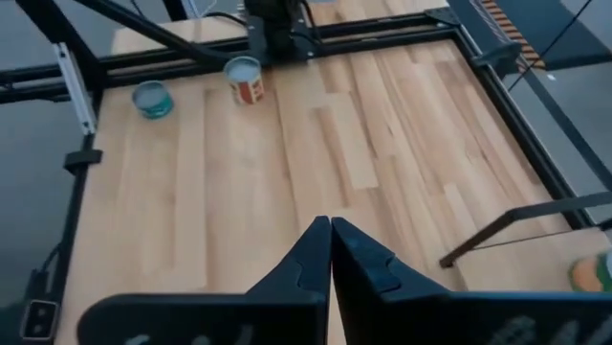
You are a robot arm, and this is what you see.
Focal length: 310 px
Prompt: Give your best guess for how wide the teal-topped can located at column 151, row 98 is. Use cm.
Response: 6.3cm

Prompt: Estimate how far from the lens the teal-topped can located at column 151, row 98 is. Use cm.
Response: 55.4cm

Prompt: What's the depth of the red-labelled can located at column 247, row 80 in this frame? Use cm.
Response: 53.2cm

Prompt: Quick check: how far is the red-labelled can located at column 247, row 80 from the teal-topped can located at column 151, row 98? Use cm.
Response: 18.0cm

